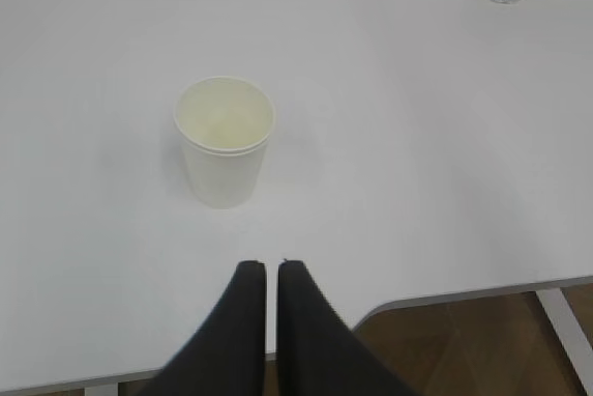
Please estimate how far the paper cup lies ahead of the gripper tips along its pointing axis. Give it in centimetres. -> 29.3 cm forward.
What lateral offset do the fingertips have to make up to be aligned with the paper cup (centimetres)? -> About 3.4 cm left, I think.
